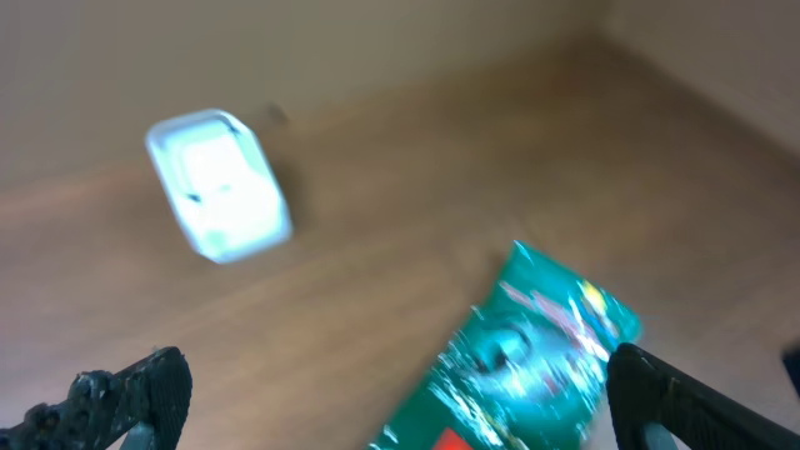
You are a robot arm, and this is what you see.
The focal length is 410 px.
<question>How far must I push the gripper forward so the fingertips line up with the package?</question>
<answer>17.9cm</answer>
<question>How far should the hand move laterally to line up with the package?</question>
<answer>9.3cm to the right</answer>
